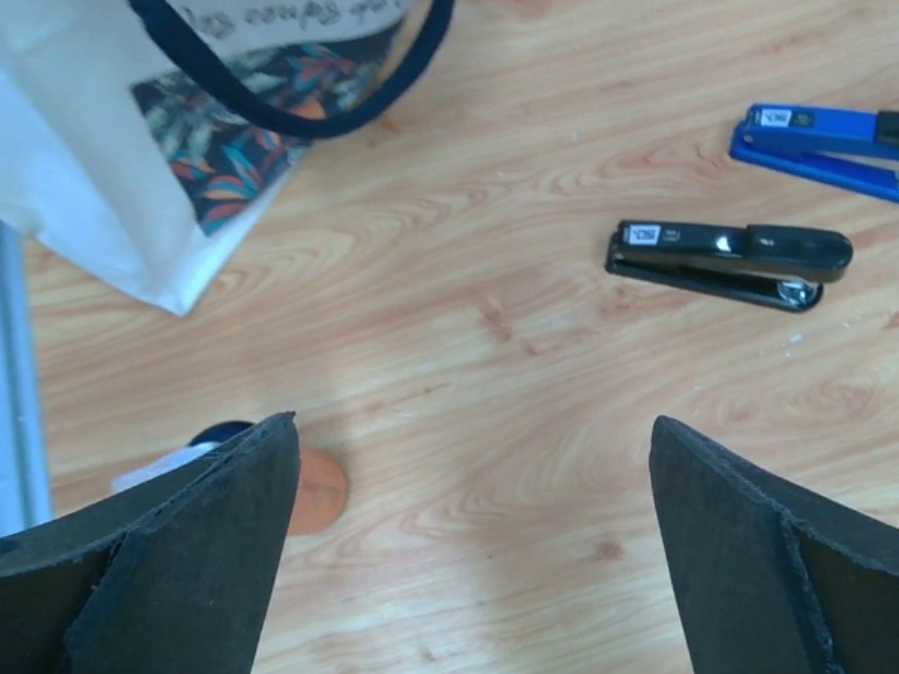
### Ignoring left-right and up-down, how far ahead of the fingers along the gripper's axis is the blue stapler at x=791, y=140?
32.5 cm

### Left or right: which way must the jaws travel to line up with the blue stapler at x=791, y=140?
Right

